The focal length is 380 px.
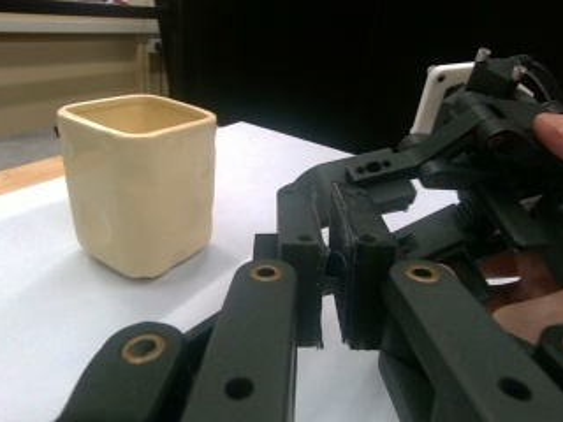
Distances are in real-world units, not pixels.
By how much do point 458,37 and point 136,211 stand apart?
78.1cm

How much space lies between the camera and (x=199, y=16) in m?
1.218

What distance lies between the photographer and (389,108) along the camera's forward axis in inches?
34.86

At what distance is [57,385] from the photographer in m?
0.195

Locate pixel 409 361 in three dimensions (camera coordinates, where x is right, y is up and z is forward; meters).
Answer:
(0.026, -0.030, 0.077)

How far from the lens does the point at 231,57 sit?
46.28 inches

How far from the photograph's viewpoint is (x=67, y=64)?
1454 mm

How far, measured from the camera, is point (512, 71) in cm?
17.2

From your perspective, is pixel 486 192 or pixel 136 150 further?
pixel 136 150

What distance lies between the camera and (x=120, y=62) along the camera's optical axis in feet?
5.297

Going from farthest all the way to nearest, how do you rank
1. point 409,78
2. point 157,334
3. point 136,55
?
1. point 136,55
2. point 409,78
3. point 157,334

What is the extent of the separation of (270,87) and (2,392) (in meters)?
1.024

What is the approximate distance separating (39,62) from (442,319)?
1.693 metres

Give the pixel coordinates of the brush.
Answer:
(333, 262)

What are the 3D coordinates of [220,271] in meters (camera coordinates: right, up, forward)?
(-0.046, -0.046, 0.291)

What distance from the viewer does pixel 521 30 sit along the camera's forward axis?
711 millimetres

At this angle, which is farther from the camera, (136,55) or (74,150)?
(136,55)
